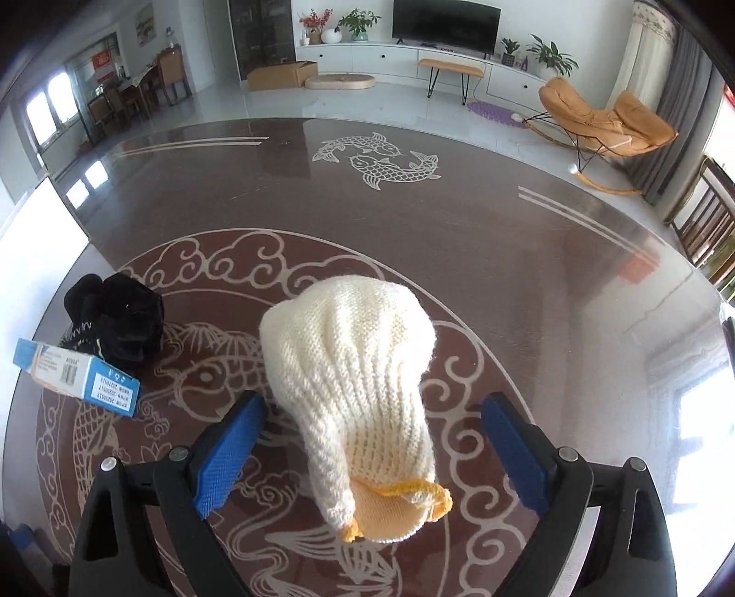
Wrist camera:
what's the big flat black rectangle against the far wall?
a tv

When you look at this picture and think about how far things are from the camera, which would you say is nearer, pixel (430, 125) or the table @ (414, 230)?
The table @ (414, 230).

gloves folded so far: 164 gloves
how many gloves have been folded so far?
164 gloves

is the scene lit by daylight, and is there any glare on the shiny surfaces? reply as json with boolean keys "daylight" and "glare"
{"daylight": true, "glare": true}

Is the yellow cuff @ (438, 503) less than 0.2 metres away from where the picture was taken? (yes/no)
Yes.

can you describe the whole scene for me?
a gripper is held over a glossy brown table with fish and swirl designs, with a cream knitted glove lying between its jaws. a small blue and white box and something black and fuzzy sit off to the left. behind the table is a bright living room with a tv, white cabinets, plants and a tan rocking chair.

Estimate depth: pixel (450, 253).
About 0.17 metres.

